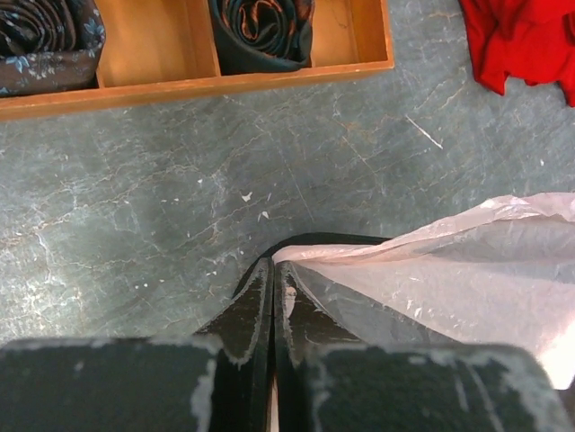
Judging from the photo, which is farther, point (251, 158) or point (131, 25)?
point (251, 158)

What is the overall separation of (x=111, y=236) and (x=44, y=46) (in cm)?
14.3

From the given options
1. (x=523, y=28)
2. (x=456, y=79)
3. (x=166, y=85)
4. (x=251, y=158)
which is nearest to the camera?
(x=166, y=85)

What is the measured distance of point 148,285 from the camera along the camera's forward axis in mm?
329

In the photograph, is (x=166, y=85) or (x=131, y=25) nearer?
(x=166, y=85)

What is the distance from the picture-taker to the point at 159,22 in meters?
0.31

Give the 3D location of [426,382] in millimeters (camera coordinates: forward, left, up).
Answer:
(31, -11, -13)

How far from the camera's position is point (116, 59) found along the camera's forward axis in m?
0.30

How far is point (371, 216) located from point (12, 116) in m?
0.34

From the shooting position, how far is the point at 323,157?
396mm

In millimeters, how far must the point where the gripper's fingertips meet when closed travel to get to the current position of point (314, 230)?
251

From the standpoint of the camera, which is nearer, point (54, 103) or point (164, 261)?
point (54, 103)

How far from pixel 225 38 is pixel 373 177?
22.1 centimetres

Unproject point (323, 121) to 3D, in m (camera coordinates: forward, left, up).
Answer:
(0.392, -0.036, 0.095)

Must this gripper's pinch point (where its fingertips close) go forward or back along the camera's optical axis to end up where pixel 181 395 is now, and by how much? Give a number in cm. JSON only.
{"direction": "back", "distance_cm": 11.9}

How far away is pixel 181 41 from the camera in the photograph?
319mm

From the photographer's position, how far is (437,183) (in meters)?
0.47

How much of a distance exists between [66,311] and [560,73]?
641 mm

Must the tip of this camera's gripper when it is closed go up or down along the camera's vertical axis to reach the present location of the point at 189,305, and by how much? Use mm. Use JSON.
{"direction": "down", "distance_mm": 61}

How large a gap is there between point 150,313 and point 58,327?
70 mm

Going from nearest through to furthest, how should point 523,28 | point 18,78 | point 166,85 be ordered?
point 18,78 → point 166,85 → point 523,28

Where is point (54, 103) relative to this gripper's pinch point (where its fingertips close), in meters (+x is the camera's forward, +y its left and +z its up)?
(0.097, 0.146, 0.092)

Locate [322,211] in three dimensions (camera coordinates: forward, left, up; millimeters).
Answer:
(401, -36, 5)

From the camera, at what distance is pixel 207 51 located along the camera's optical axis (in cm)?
29.7

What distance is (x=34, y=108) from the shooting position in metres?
0.25

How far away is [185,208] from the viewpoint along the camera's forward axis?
33.8 centimetres
